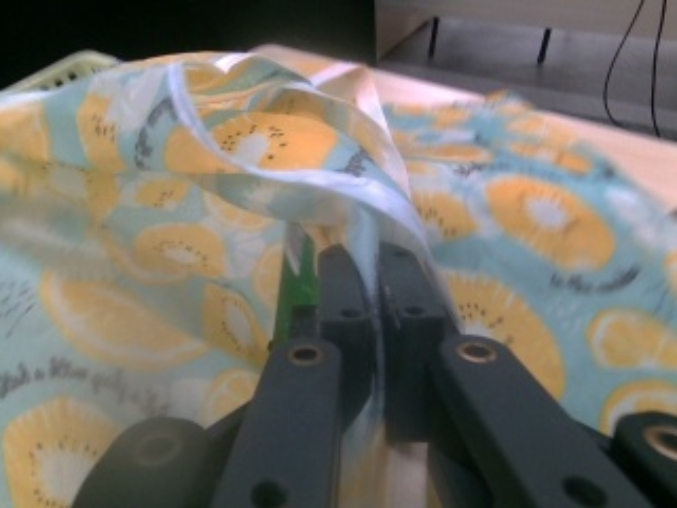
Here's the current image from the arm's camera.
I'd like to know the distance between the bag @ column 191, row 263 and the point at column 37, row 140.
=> 6.7 cm
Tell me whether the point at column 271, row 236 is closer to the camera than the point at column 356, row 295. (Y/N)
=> N
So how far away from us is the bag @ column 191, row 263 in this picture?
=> 15.5 cm
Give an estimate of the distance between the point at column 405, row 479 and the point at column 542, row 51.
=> 186.2 cm
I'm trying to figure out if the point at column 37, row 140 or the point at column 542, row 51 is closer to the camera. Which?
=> the point at column 37, row 140
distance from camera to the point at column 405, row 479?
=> 8.2 cm
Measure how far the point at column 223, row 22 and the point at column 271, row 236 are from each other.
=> 93.7 cm
